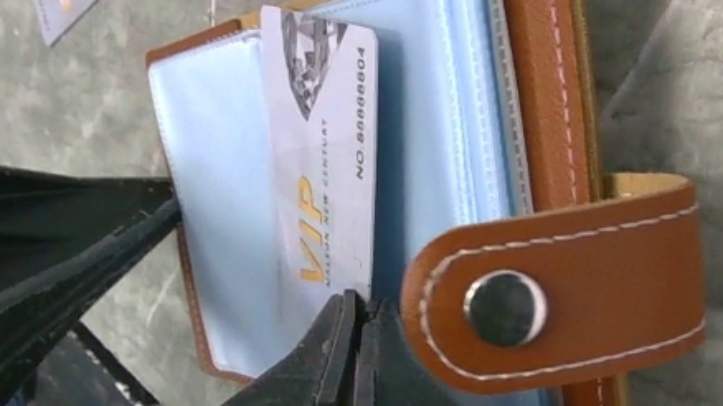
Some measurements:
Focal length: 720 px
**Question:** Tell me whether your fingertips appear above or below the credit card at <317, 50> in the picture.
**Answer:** The fingertips appear below the credit card at <317, 50> in the picture.

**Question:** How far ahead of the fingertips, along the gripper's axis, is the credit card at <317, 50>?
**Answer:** 3.2 centimetres more.

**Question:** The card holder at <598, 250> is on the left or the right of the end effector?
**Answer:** Right, that's it.

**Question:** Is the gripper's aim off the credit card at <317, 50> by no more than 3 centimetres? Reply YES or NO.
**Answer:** NO

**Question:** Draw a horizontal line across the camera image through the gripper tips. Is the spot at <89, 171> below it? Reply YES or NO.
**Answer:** NO.

